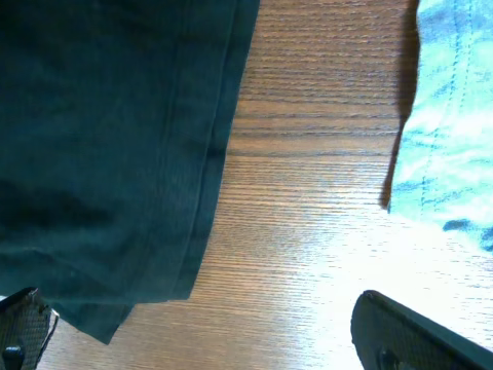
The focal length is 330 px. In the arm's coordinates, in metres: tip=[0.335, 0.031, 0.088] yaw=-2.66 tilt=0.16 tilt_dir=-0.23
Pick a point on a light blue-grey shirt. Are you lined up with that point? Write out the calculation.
Light blue-grey shirt: pixel (469, 134)
Spot straight below the gripper: (221, 192)
Offset right in the picture ≈ 0.116 m
Offset up in the picture ≈ 0.038 m
Picture right, in the arm's axes = (cos(yaw), sin(yaw)) = (cos(-2.66), sin(-2.66)) = (-0.886, -0.463)
Picture up, in the arm's axes = (-sin(yaw), cos(yaw)) = (0.463, -0.886)
Move = offset right · picture right + offset up · picture up = 0.116 · (-0.886, -0.463) + 0.038 · (0.463, -0.886) = (-0.085, -0.087) m
New position = tip + move = (0.335, 0.031) + (-0.085, -0.087) = (0.250, -0.056) m
Length of the move = √((-0.085)² + (-0.087)²) = 0.122 m
Lined up (within 0.02 m)? 0.122 ≥ 0.02, so no
